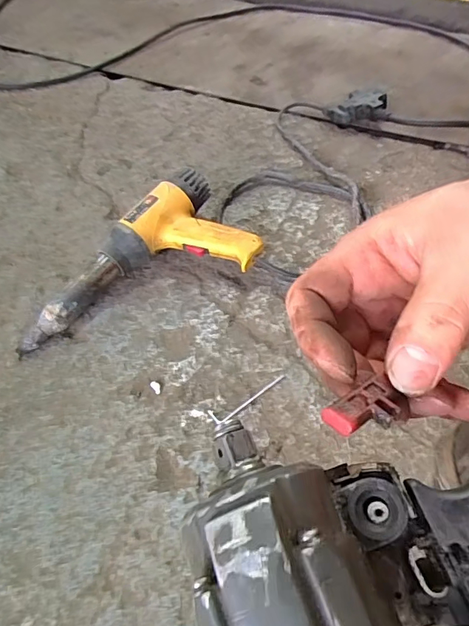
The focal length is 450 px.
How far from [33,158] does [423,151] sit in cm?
62.5

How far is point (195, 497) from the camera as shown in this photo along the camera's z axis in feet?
1.31

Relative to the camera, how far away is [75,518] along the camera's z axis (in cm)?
39.1

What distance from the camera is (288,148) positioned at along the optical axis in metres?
0.72

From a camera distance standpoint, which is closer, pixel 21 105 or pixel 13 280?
pixel 13 280

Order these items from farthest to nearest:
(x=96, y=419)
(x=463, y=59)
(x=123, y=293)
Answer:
(x=463, y=59) > (x=123, y=293) > (x=96, y=419)

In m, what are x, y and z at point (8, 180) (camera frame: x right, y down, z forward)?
(-0.345, -0.202, 0.689)

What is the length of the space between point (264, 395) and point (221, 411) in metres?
0.05

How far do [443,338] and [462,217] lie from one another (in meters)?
0.05

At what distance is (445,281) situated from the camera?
0.17 metres

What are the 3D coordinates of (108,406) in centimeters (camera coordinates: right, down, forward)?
(-12.7, 9.5, 45.4)

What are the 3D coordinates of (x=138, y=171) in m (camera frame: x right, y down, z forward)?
(-0.149, -0.220, 0.697)

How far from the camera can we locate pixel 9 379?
476mm

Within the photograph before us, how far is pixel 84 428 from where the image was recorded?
43.9 cm

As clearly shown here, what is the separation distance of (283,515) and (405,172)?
0.66 m

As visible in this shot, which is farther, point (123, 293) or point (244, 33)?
point (244, 33)

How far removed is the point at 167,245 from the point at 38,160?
0.33 meters

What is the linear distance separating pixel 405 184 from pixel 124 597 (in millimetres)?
620

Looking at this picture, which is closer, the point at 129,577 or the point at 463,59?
the point at 129,577

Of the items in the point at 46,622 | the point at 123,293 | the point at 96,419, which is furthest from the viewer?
the point at 123,293

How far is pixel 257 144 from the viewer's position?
734 millimetres

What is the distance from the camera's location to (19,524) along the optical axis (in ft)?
1.28

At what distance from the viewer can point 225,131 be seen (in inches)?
29.95
